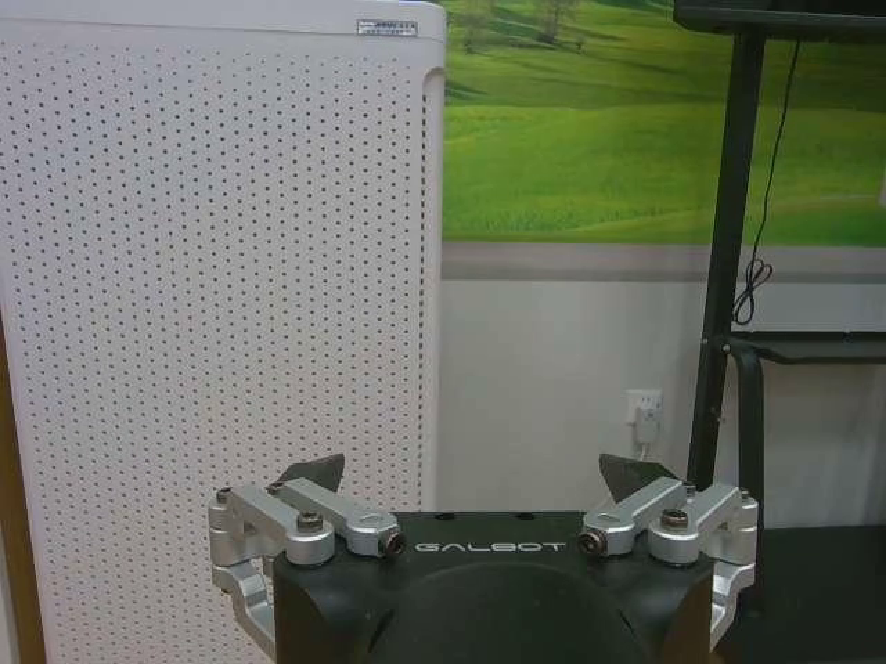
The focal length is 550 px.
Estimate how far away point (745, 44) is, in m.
1.018
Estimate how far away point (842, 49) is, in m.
1.152
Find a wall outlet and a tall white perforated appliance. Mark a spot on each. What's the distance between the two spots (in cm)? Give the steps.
Wall outlet: pixel (651, 400), depth ≈ 129.0 cm
Tall white perforated appliance: pixel (219, 165), depth ≈ 65.2 cm
Offset in the image plane ≈ 83.8 cm
Depth offset = 129.0 - 65.2 = 63.8 cm
Distance = √(offset in the image plane² + depth offset²) = √(83.8² + 63.8²) = 105.3 cm
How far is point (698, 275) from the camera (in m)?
1.243
